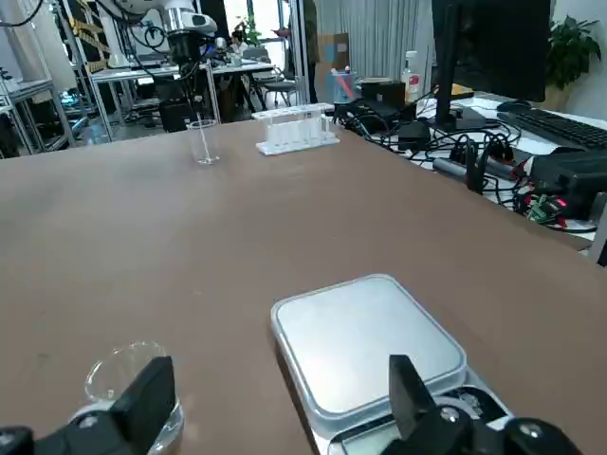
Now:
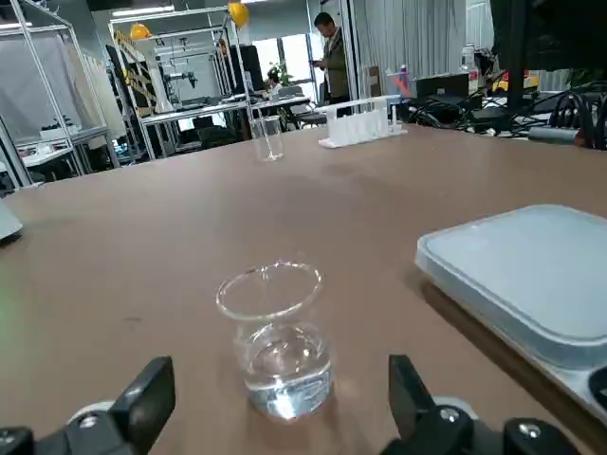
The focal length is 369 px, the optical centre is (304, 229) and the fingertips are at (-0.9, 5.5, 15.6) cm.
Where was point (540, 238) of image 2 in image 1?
[358, 313]
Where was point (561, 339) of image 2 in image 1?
[319, 412]
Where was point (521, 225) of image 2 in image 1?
[352, 296]
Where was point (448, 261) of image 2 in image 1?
[284, 330]
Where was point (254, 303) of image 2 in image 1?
[116, 382]
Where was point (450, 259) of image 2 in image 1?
[287, 328]
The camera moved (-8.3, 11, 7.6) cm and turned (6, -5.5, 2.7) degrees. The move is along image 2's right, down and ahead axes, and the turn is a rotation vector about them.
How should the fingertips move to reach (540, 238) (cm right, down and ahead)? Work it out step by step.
In image 1: (358, 313)
Lens distortion: small
With the camera's turn undone = (358, 313) rotated by (-6, 5.5, -2.7) degrees = (402, 353)
Disparity in x = 402 - 540 = -138 px
Pixels from centre = 402 - 304 = 98 px
Depth = (focal length * move right - pixels from centre * move ahead) / disparity = (369 * (-8.3) - 98 * 7.6) / (-138) = (-3062.7 - 744.8) / (-138) = -3807.5 / (-138) = 27.6 cm
Right of the camera ~ 17.9 cm
Down from the camera ~ 0.7 cm
Offset = (right, down, depth) - fingertips = (17.9, 0.7, 27.6) - (-0.9, 5.5, 15.6) = (18.8, -4.8, 12.0) cm
Between the fingers? no
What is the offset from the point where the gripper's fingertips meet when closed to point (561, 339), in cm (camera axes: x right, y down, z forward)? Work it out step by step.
In image 1: (319, 412)
Lens distortion: small
With the camera's turn undone = (319, 412) rotated by (-6, 5.5, -2.7) degrees = (367, 463)
Disparity in x = 367 - 561 = -194 px
Pixels from centre = 367 - 304 = 63 px
Depth = (focal length * move right - pixels from centre * move ahead) / disparity = (369 * (-8.3) - 63 * 7.6) / (-194) = (-3062.7 - 478.8) / (-194) = -3541.5 / (-194) = 18.3 cm
Right of the camera = (x - centre x) * depth / focal length = (561 - 304) * 18.3 / 369 = 12.7 cm
Down from the camera = (y - centre y) * depth / focal length = (339 - 229) * 18.3 / 369 = 5.5 cm
Offset = (right, down, depth) - fingertips = (12.7, 5.5, 18.3) - (-0.9, 5.5, 15.6) = (13.6, 0.0, 2.7) cm
Between the fingers? no
